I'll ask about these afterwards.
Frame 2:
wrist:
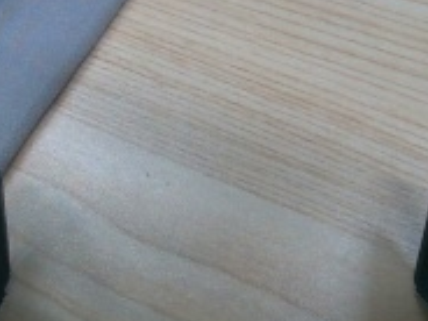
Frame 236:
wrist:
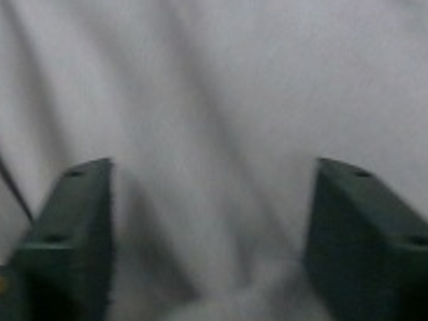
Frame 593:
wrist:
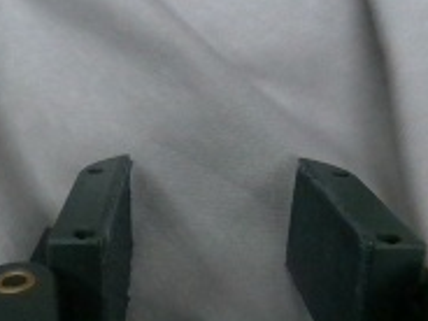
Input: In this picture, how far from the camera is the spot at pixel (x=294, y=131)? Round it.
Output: 11 cm.
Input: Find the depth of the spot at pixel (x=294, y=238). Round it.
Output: 9 cm.
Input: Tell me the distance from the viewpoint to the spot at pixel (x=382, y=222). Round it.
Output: 7 cm.
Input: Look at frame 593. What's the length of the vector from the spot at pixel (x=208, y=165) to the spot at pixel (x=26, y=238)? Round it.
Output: 4 cm.
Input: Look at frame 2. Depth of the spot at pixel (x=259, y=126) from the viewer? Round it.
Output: 12 cm.
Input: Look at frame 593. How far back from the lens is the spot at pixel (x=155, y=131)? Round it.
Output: 10 cm.
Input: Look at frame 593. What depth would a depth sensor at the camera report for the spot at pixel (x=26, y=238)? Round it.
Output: 9 cm.
